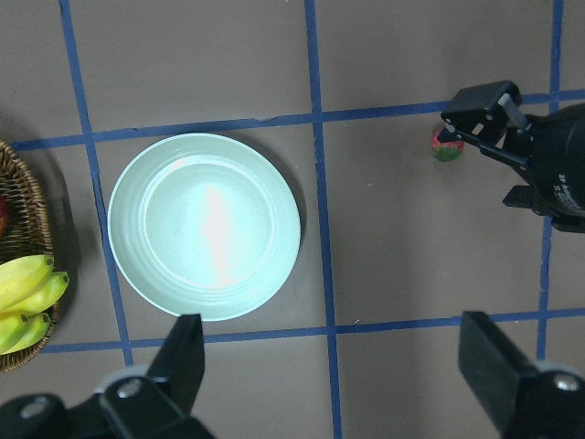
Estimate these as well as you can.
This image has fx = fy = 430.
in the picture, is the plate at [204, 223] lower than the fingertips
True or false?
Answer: false
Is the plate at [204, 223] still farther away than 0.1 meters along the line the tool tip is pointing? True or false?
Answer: true
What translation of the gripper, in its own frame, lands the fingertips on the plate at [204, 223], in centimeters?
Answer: left 12.0 centimeters; down 2.9 centimeters; forward 29.4 centimeters
